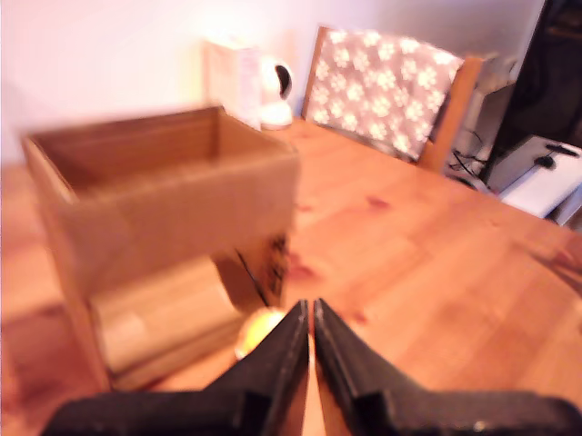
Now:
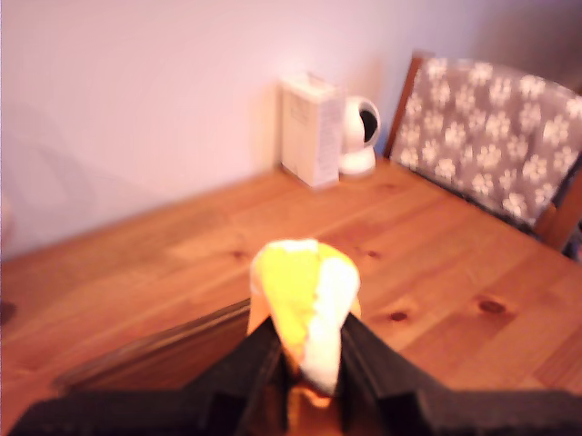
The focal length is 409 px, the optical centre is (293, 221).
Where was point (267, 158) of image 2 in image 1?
[196, 110]
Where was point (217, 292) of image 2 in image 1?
hidden
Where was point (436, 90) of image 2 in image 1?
[338, 56]
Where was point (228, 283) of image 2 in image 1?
hidden
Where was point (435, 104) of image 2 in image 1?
[338, 68]
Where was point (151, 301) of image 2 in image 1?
hidden
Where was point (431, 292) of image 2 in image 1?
[331, 194]
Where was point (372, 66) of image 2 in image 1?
[287, 38]
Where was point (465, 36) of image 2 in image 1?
[365, 25]
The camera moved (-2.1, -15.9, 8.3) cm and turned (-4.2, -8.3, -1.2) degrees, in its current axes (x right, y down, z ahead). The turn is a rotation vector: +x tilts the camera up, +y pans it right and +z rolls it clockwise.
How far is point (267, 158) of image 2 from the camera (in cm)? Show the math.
Same point in image 1: (196, 110)
Lens distortion: small
Without the rotation = (196, 110) rotated by (4.2, 8.3, 1.2) degrees = (258, 79)
Shift in y = 79 − 158 = -79 px
Pixels from centre = 79 − 221 = -142 px
Depth = (focal length × move down − pixels from centre × move ahead) ÷ shift = (409 × (-15.9) − (-142) × 8.3) ÷ (-79) = (-6503.1 − (-1178.6)) ÷ (-79) = -5324.5 ÷ (-79) = 67.4 cm
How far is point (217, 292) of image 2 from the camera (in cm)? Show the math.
Same point in image 1: hidden, so can't triangulate
Estimated depth ≈ 46.8 cm
